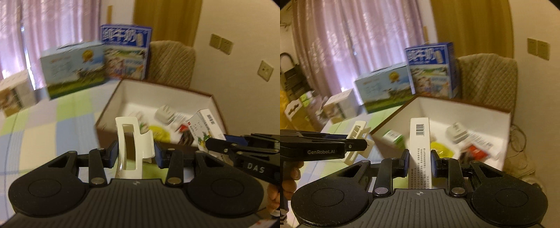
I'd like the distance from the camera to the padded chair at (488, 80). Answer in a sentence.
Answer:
From where the picture was taken, the padded chair at (488, 80) is about 26.2 inches away.
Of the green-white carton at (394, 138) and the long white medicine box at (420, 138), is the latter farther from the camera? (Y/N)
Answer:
N
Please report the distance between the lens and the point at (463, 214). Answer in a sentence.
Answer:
Measured from the camera, the point at (463, 214) is 1.6 inches away.
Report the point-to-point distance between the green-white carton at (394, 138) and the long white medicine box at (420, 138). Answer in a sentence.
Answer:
A string stretched from the green-white carton at (394, 138) to the long white medicine box at (420, 138) would measure 7.2 inches.
